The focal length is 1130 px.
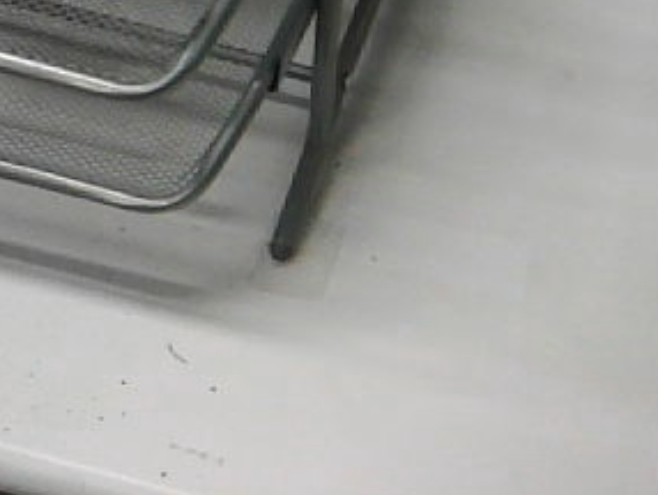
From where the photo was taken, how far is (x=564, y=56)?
0.531 m

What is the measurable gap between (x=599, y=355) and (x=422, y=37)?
7.38 inches

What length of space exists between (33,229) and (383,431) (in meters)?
0.163

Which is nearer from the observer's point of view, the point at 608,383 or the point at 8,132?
the point at 608,383

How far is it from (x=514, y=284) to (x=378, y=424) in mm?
85

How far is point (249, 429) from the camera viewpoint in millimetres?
399

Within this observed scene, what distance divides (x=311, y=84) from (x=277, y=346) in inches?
5.54

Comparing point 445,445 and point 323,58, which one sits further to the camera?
point 323,58

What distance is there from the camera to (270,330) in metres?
0.426

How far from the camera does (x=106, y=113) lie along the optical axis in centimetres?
49.3

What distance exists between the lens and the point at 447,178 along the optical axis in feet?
1.572

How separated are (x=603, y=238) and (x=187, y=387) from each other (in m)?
0.180

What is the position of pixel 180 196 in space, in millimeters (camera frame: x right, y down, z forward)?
(-52, -18, 402)

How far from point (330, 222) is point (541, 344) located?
99mm

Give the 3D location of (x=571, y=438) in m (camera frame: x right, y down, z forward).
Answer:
(0.087, 0.068, 0.401)

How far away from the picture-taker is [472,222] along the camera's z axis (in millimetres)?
465

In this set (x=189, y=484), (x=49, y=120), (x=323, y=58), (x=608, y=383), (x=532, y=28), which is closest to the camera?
(x=189, y=484)

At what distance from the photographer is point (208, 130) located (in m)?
0.430

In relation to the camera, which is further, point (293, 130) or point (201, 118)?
point (293, 130)

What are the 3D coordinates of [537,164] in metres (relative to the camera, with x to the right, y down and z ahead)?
(0.089, -0.035, 0.486)

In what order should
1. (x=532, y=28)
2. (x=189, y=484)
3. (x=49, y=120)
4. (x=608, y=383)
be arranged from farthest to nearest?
(x=532, y=28) > (x=49, y=120) > (x=608, y=383) > (x=189, y=484)

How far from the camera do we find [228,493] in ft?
1.255

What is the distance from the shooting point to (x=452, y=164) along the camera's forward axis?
485 millimetres
